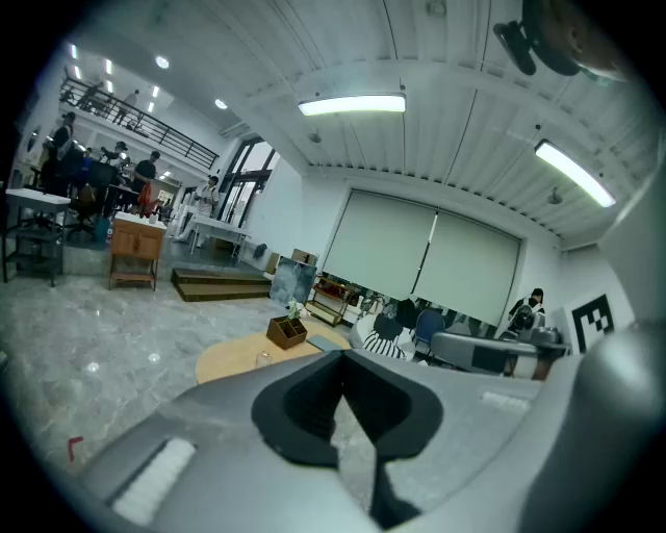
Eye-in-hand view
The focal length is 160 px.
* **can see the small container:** true
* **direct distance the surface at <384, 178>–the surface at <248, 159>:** 490 centimeters
